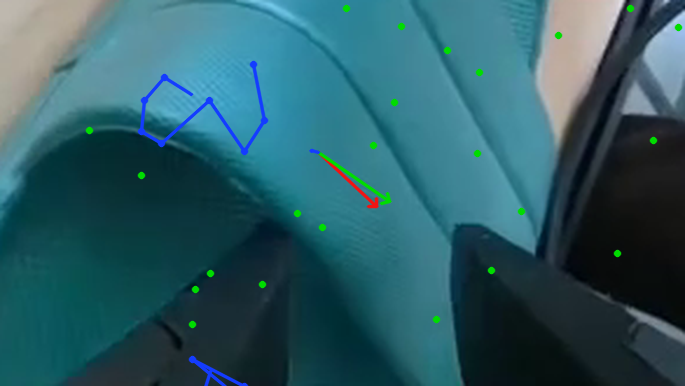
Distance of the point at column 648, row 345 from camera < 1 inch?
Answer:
no
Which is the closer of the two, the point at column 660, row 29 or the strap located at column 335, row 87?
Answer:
strap located at column 335, row 87
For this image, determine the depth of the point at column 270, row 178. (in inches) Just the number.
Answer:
3.8
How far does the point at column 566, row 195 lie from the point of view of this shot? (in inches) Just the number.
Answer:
10.0
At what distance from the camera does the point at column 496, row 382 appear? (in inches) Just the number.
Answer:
3.5
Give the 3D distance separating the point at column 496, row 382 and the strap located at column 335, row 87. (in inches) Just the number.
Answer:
1.7
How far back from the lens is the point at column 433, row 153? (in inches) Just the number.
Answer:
4.9
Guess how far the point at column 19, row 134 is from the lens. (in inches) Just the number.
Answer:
5.4
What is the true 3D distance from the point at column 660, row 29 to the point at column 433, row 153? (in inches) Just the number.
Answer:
8.0
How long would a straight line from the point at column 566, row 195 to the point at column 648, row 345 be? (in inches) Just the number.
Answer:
7.5
